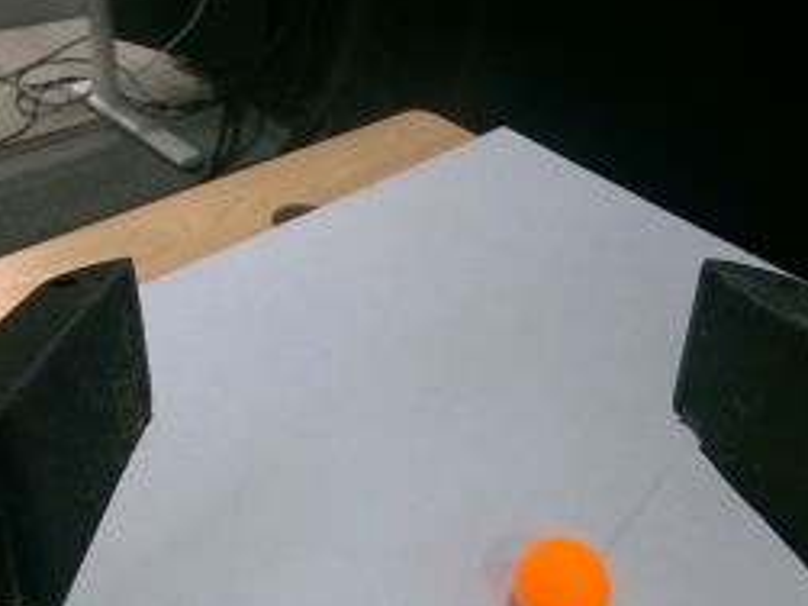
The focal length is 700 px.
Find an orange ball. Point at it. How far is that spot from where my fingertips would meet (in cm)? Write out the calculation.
Where the fingertips would meet: pixel (400, 331), depth ≈ 10.8 cm
Orange ball: pixel (561, 588), depth ≈ 28.7 cm
Forward = object depth − fingertip depth = 28.7 − 10.8 = 17.9 cm
Right of the fingertips ≈ 7.4 cm
Down from the fingertips ≈ 9.8 cm
Total distance = √(forward² + right² + down²) = √(17.9² + 7.4² + 9.8²) = 21.7 cm
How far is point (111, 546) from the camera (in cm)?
30.6
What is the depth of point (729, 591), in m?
0.336
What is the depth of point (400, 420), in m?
0.384
